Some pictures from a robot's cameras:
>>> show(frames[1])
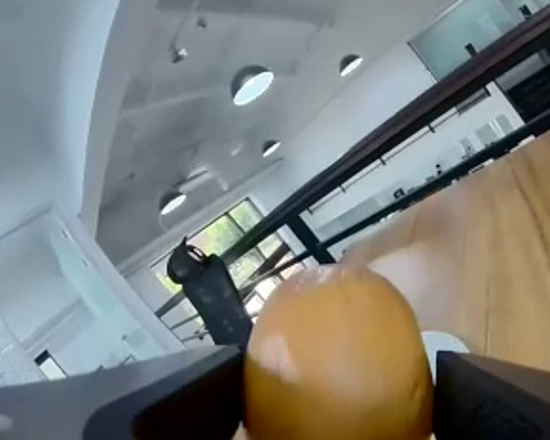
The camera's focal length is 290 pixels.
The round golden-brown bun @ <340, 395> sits 7.2cm from the camera.
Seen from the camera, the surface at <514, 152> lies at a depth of 49.1cm.
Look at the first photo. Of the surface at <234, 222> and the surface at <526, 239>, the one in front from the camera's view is the surface at <526, 239>.
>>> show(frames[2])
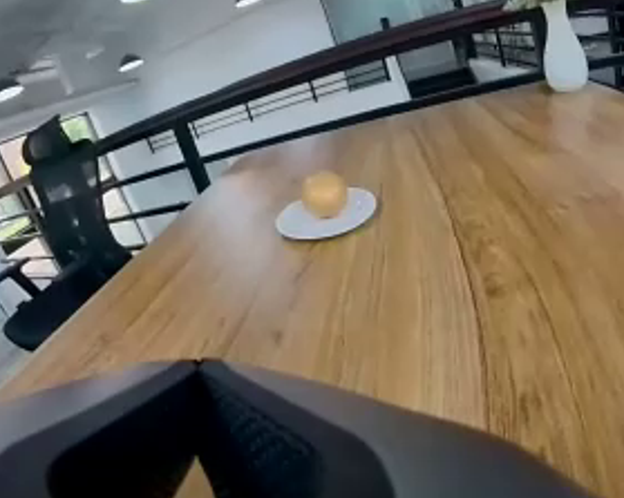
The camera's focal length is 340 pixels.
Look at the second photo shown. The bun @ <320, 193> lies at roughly 49.7cm from the camera.
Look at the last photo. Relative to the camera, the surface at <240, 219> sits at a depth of 61.7cm.
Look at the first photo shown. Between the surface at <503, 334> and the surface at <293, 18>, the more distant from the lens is the surface at <293, 18>.
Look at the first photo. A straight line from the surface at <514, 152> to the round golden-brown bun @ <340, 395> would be 69.4cm long.
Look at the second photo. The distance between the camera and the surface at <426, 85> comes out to 494.8cm.
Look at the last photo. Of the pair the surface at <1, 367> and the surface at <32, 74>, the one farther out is the surface at <32, 74>.
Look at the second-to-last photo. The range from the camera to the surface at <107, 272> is 254.9cm.
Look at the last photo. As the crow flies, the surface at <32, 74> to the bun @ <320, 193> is 616.0cm.
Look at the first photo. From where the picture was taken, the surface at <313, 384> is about 7.5cm away.
